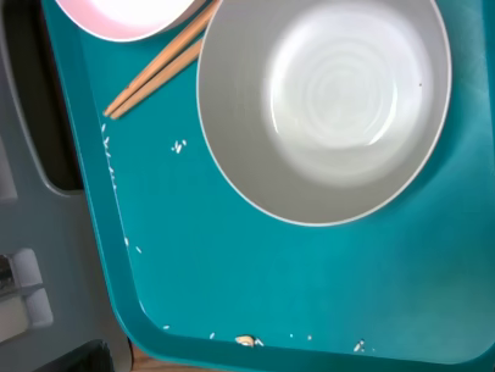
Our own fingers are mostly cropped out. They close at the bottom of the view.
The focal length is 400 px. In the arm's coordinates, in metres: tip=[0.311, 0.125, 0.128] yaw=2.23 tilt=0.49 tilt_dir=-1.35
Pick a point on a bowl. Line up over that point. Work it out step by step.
Bowl: pixel (324, 73)
Spot straight below the gripper: (410, 233)
Gap right in the image: about -0.049 m
Gap up in the image: about 0.084 m
Image right, in the arm's axes = (cos(yaw), sin(yaw)) = (cos(2.23), sin(2.23)) = (-0.612, 0.790)
Image up, in the arm's axes = (-sin(yaw), cos(yaw)) = (-0.790, -0.612)
Move = gap right * image right + gap up * image up = -0.049 * (-0.612, 0.790) + 0.084 * (-0.790, -0.612) = (-0.036, -0.090) m
New position = tip + move = (0.311, 0.125) + (-0.036, -0.090) = (0.275, 0.035) m
Length of the move = sqrt((-0.036)^2 + (-0.090)^2) = 0.097 m
Lined up already (within 0.02 m)? 0.097 >= 0.02, so no
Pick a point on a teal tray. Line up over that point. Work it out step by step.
Teal tray: pixel (415, 281)
Spot straight below the gripper: (410, 233)
Gap right in the image: about 0.005 m
Gap up in the image: about -0.026 m
Image right, in the arm's axes = (cos(yaw), sin(yaw)) = (cos(2.23), sin(2.23)) = (-0.612, 0.790)
Image up, in the arm's axes = (-sin(yaw), cos(yaw)) = (-0.790, -0.612)
Move = gap right * image right + gap up * image up = 0.005 * (-0.612, 0.790) + (-0.026) * (-0.790, -0.612) = (0.017, 0.020) m
New position = tip + move = (0.311, 0.125) + (0.017, 0.020) = (0.328, 0.145) m
Length of the move = sqrt(0.017^2 + 0.020^2) = 0.026 m
Lined up already (within 0.02 m)? 0.026 >= 0.02, so no
